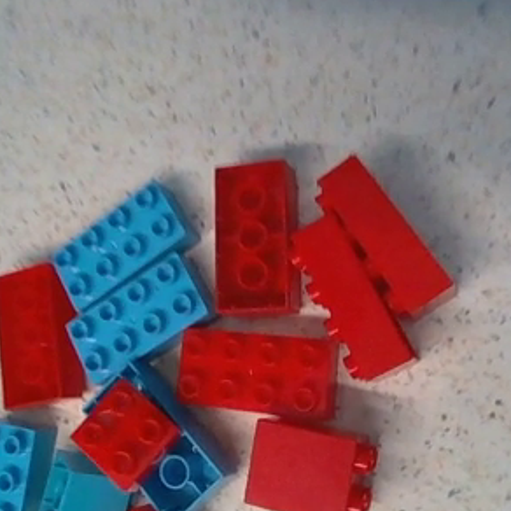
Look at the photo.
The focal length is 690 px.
need distance the red lego at (307, 475) to the small red rectangular plastic brick at (252, 371)
(in inches) A rough figure will do.

approx. 2 inches

Does the small red rectangular plastic brick at (252, 371) fit in 2.8 inches of space side to side? Return a boolean.

true

What's the z-distance of the small red rectangular plastic brick at (252, 371) from the camera in inches? A rough figure will do.

approx. 11 inches

